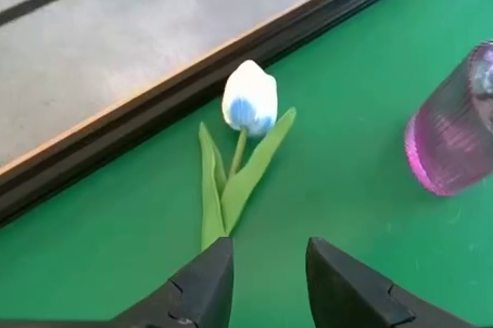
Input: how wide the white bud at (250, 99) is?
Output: 3.4 centimeters.
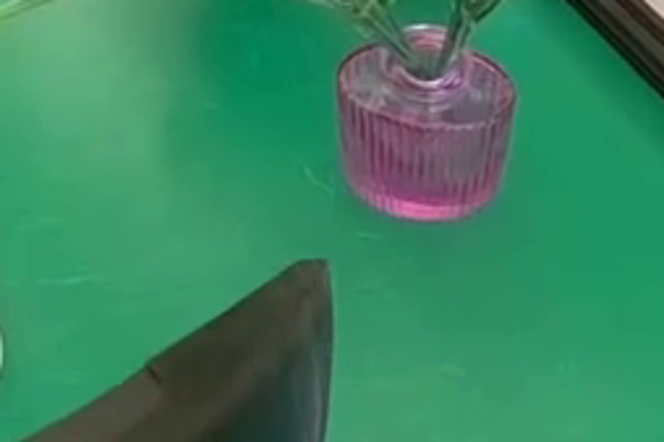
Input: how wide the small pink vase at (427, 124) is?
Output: 6.8 centimeters.
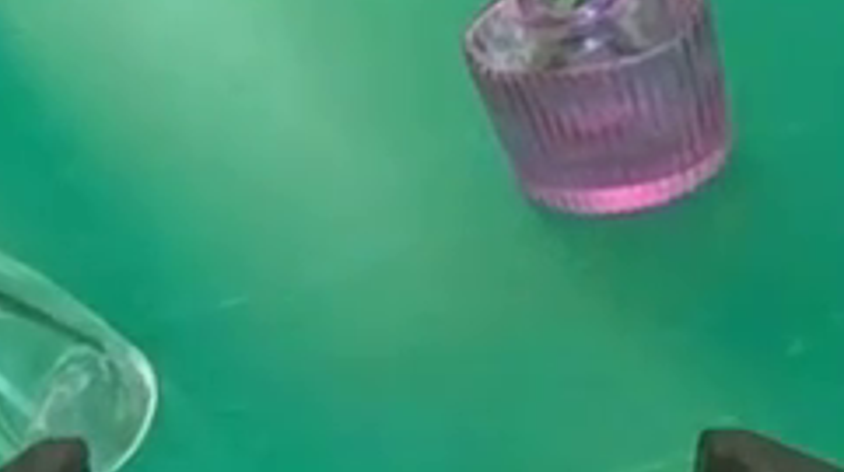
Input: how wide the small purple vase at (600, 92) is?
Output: 6.6 centimeters.
